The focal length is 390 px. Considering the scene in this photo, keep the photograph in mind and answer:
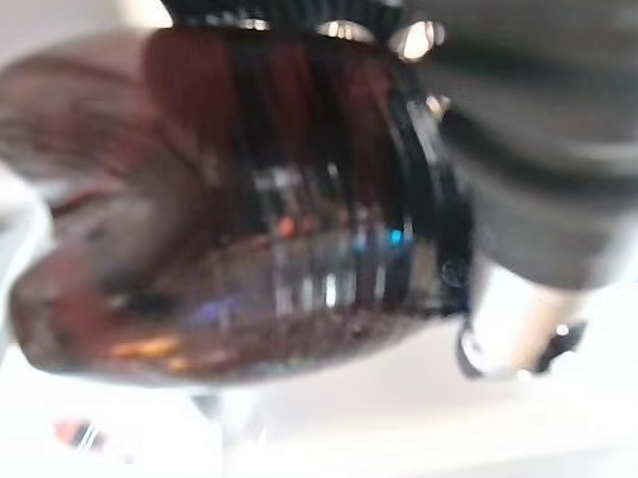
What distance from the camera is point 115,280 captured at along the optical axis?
3.23 inches

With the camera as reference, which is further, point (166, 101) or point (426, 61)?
point (166, 101)

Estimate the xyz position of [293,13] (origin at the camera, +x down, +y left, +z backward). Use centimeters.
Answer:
(-4.5, 0.5, -8.3)

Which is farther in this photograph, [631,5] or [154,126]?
[154,126]

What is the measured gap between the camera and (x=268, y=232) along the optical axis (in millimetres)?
75

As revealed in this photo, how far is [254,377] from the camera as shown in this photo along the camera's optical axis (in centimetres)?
9.6

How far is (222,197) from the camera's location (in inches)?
3.19

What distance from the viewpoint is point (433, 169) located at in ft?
0.281

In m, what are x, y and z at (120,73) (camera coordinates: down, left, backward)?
(-0.033, 0.040, -0.087)

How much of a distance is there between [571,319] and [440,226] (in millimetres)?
35

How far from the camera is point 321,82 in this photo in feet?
0.263

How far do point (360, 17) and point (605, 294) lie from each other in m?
0.077

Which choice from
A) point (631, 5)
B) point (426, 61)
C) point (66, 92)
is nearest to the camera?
point (631, 5)

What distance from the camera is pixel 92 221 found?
8.2 centimetres

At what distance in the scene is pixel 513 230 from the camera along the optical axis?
2.81 inches

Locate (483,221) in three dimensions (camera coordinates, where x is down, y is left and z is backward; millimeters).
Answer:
(-3, -32, -74)

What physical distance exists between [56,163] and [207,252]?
3.4 centimetres

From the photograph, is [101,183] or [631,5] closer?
[631,5]

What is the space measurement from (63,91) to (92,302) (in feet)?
0.133

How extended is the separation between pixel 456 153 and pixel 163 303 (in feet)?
0.209

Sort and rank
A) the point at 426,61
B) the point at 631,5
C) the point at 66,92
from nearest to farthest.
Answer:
the point at 631,5 → the point at 426,61 → the point at 66,92

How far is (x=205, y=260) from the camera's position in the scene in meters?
0.081

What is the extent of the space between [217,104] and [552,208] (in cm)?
6.7
